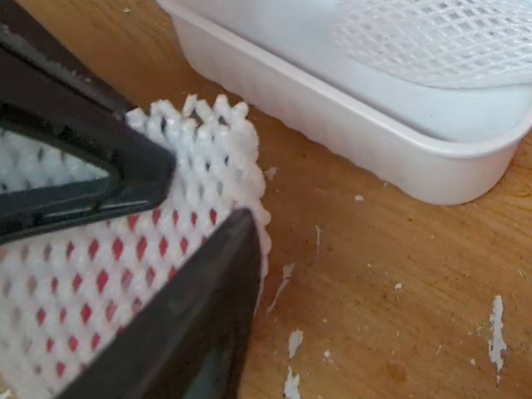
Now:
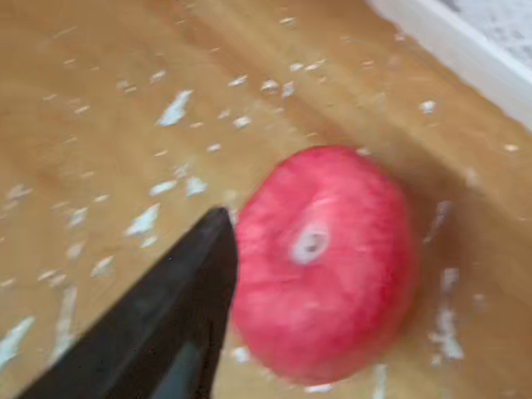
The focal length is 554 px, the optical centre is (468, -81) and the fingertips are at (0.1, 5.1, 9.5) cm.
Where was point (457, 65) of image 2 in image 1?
[281, 111]
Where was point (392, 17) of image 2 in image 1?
[213, 76]
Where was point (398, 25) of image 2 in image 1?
[220, 84]
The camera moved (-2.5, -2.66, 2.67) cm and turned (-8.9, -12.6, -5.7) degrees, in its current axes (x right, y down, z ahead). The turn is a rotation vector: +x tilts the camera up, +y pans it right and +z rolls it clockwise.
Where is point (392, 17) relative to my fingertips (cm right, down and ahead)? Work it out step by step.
Match in image 1: (213, 76)
Lens distortion: small, but non-square pixels can throw off triangulation
Depth ≈ 34.0 cm
Right of the camera ≈ -4.6 cm
Down from the camera ≈ 5.6 cm
Offset = (right, down, depth) - fingertips = (-4.6, 5.6, 34.0) - (0.1, 5.1, 9.5) = (-4.7, 0.5, 24.5) cm
Between the fingers? no
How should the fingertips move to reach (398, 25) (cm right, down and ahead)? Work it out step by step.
Match in image 1: (220, 84)
Lens distortion: small, but non-square pixels can throw off triangulation
Depth ≈ 34.6 cm
Right of the camera ≈ -4.4 cm
Down from the camera ≈ 6.2 cm
Offset = (right, down, depth) - fingertips = (-4.4, 6.2, 34.6) - (0.1, 5.1, 9.5) = (-4.5, 1.1, 25.1) cm
Between the fingers? no
